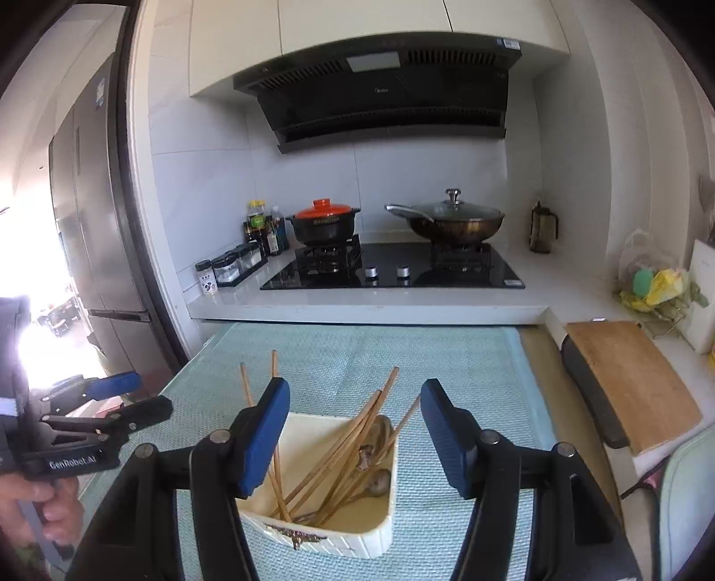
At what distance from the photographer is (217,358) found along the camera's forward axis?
1.952ft

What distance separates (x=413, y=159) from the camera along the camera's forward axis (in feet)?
3.073

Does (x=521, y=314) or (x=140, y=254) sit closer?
(x=521, y=314)

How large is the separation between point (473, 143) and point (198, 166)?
1.016 metres

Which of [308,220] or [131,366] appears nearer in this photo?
[308,220]

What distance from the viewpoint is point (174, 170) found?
2.137 ft

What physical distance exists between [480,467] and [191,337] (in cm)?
92.2

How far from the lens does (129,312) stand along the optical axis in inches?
31.81

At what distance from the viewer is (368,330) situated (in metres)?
0.630

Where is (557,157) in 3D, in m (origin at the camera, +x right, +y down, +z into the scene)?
(0.719, -0.536, 0.654)

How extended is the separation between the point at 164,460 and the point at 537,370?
563 millimetres

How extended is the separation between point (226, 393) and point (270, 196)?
92.7 cm

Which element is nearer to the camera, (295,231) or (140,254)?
(140,254)

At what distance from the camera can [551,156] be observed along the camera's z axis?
0.699 m

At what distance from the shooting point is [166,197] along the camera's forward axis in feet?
2.103

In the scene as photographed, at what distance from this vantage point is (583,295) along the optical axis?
52.6cm

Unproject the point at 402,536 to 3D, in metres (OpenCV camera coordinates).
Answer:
(0.057, 0.264, 0.234)
